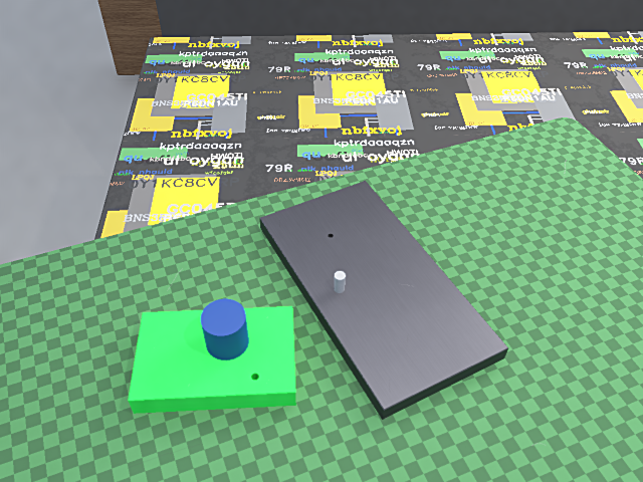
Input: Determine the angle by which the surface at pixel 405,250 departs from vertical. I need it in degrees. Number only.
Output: 90
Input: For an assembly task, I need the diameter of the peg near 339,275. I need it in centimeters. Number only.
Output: 0.8
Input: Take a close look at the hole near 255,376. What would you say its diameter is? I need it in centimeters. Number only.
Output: 0.5
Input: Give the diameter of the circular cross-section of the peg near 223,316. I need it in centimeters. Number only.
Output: 3.0
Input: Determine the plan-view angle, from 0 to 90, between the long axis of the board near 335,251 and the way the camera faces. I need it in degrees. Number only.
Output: 29
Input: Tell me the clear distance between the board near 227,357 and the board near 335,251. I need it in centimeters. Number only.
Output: 1.7
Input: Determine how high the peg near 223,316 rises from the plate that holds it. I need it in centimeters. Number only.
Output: 3.0
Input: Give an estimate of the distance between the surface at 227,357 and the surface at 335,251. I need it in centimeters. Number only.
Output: 12.9
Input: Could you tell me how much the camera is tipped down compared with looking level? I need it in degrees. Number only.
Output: 47
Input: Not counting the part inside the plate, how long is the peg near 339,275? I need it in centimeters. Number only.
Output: 1.6
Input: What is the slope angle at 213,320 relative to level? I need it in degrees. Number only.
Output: 0
